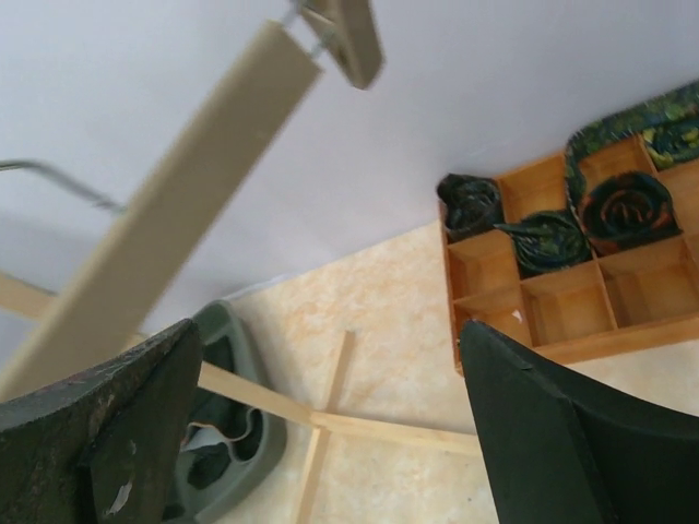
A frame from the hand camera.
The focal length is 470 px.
In terms of distance to the camera, between the clip at (347, 38) and the wooden compartment box at (638, 273) the larger belongs to the wooden compartment box.
Looking through the camera, the spot at pixel (676, 206) is about 51.3cm away.
The depth of the spot at pixel (14, 52) is 53.2cm.
The range from the camera to the spot at pixel (445, 451) is 55.0cm.
Of the spot at pixel (118, 471) and the spot at pixel (478, 117), the one with the larger depth is the spot at pixel (478, 117).
